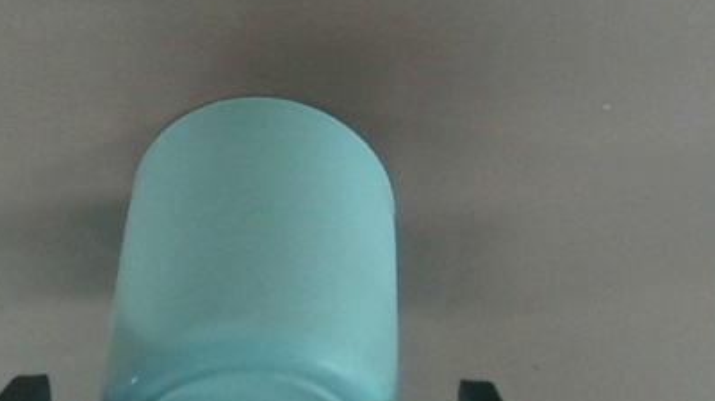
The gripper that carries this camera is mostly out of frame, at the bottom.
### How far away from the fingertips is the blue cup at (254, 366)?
5.2 centimeters

